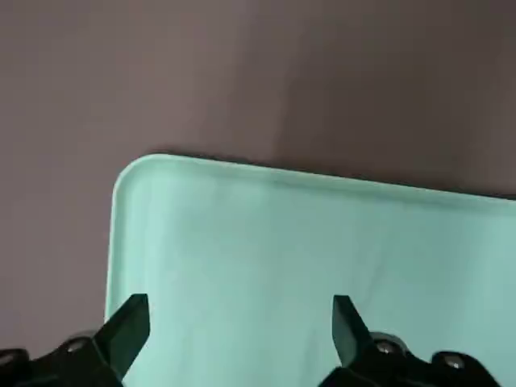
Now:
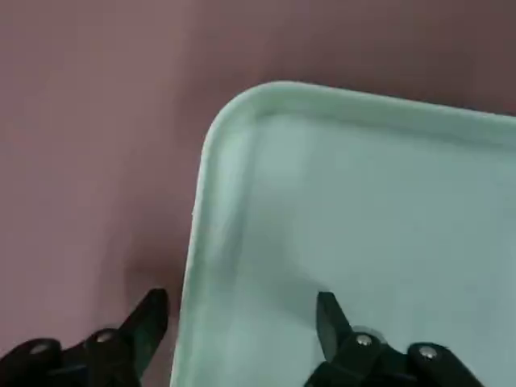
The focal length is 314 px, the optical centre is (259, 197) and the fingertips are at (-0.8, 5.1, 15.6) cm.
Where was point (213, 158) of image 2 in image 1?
[121, 198]
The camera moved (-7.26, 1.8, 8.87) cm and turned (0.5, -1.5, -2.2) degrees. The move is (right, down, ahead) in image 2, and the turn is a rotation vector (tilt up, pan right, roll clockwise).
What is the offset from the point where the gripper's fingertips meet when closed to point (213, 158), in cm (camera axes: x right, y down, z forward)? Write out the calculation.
Match in image 1: (121, 198)
Lens distortion: small
Corrected for the turn = (121, 198) rotated by (-0.5, 1.5, 2.2) degrees = (131, 196)
Parallax in x = 131 - 213 = -82 px
Pixels from centre = 131 - 259 = -128 px
Depth = (focal length · move right - pixels from centre · move ahead) / parallax = (314 · (-7.26) - (-128) · 8.87) / (-82) = (-2279.64 - (-1135.36)) / (-82) = -1144.28 / (-82) = 14.0 cm
Right of the camera = (x - centre x) · depth / focal length = (213 - 259) · 14.0 / 314 = -2.1 cm
Down from the camera = (y - centre y) · depth / focal length = (158 - 197) · 14.0 / 314 = -1.7 cm
From the fingertips = (right, down, depth) - fingertips = (-2.1, -1.7, 14.0) - (-0.8, 5.1, 15.6) = (-1.3, -6.8, -1.6) cm
Would closing now pinch that exact spot? no
